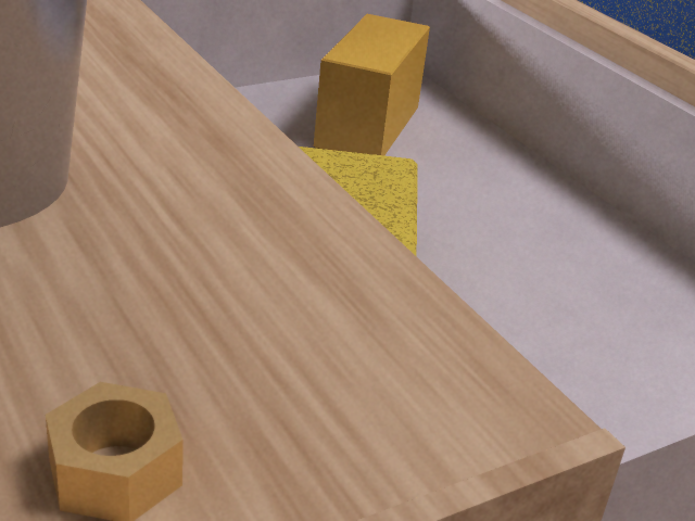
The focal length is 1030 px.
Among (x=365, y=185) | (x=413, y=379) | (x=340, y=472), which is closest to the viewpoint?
(x=340, y=472)

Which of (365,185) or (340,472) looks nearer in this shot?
(340,472)

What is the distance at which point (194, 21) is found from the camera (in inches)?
22.14

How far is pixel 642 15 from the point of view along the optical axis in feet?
2.915

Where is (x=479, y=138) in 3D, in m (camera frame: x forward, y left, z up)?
(0.571, -0.073, 0.068)

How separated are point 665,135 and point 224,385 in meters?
0.308

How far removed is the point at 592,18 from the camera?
51.7 cm

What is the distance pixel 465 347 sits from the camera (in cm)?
26.7

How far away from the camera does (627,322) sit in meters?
0.437

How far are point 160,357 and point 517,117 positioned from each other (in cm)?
36.3

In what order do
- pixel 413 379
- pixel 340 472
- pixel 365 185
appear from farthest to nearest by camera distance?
pixel 365 185, pixel 413 379, pixel 340 472

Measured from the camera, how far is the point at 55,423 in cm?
21.0

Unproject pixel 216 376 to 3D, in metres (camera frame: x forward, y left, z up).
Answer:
(0.248, 0.032, -0.028)

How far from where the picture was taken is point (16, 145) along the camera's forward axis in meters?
0.279

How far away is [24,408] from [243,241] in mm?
89

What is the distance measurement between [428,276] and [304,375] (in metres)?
0.058

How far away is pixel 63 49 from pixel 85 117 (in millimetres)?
81

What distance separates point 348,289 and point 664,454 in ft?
0.316

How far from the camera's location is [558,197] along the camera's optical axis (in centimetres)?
52.3

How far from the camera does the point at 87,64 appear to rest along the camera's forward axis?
0.393 m

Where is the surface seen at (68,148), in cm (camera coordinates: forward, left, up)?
(30.6, 8.4, 3.4)
